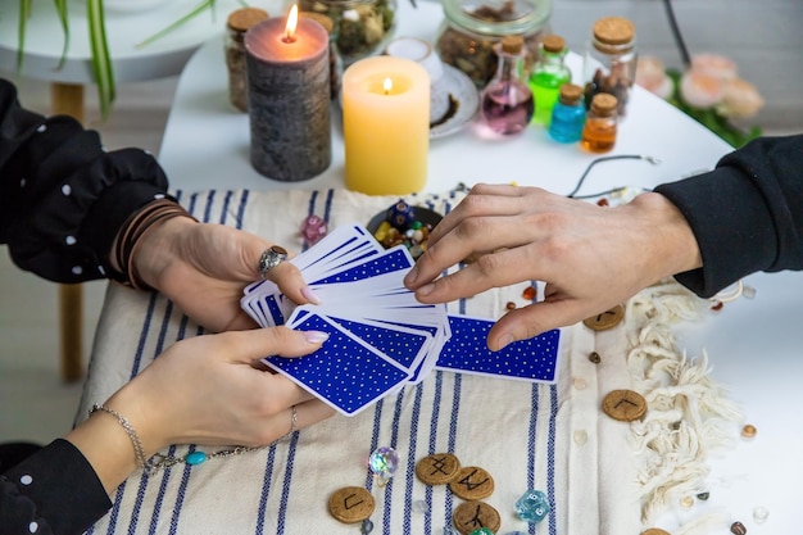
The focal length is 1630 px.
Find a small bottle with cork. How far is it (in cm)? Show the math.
Position in the image: (239, 53)
Edges: (235, 107), (243, 8)
Size in the image = √((243 − 235)² + (107 − 8)²) = 99 px
Physical size ≈ 9.1 cm
Depth = focal length × physical size ÷ size in the image = 1630 × 9.1 ÷ 99 = 149.8 cm
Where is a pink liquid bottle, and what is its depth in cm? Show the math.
Position in the image: (508, 91)
Edges: (506, 134), (509, 36)
Size in the image = √((509 − 506)² + (134 − 36)²) = 98 px
Physical size ≈ 8.8 cm
Depth = focal length × physical size ÷ size in the image = 1630 × 8.8 ÷ 98 = 146.4 cm
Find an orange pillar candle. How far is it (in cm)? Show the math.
Position in the image: (386, 126)
Edges: (385, 57), (386, 194)
Size in the image = √((386 − 385)² + (194 − 57)²) = 137 px
Physical size ≈ 11.8 cm
Depth = focal length × physical size ÷ size in the image = 1630 × 11.8 ÷ 137 = 140.4 cm
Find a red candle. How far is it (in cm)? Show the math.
Position in the image: (289, 98)
Edges: (293, 180), (294, 7)
Size in the image = √((294 − 293)² + (180 − 7)²) = 173 px
Physical size ≈ 14.9 cm
Depth = focal length × physical size ÷ size in the image = 1630 × 14.9 ÷ 173 = 140.4 cm
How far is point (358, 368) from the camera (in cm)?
122.8
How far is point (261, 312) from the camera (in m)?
1.29
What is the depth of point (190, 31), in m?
1.64
